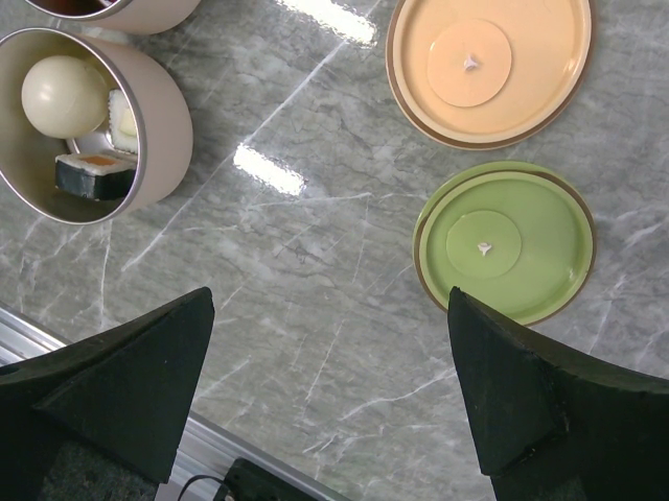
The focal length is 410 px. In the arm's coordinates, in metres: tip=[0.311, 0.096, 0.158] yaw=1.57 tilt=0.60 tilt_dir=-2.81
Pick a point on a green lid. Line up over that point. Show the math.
Green lid: pixel (507, 235)
Where the gripper would land: (382, 211)
Gap right in the picture ≈ 0.081 m
Gap up in the picture ≈ -0.009 m
Picture right, in the arm's axes = (cos(yaw), sin(yaw)) = (cos(1.57), sin(1.57)) = (0.001, 1.000)
Picture up, in the arm's axes = (-sin(yaw), cos(yaw)) = (-1.000, 0.001)
Move = gap right × picture right + gap up × picture up = 0.081 × (0.001, 1.000) + (-0.009) × (-1.000, 0.001) = (0.009, 0.081) m
Target = tip + move = (0.311, 0.096) + (0.009, 0.081) = (0.320, 0.177) m
Length of the move = √(0.009² + 0.081²) = 0.081 m
Lined up to begin with (within 0.02 m)? 0.081 ≥ 0.02, so no
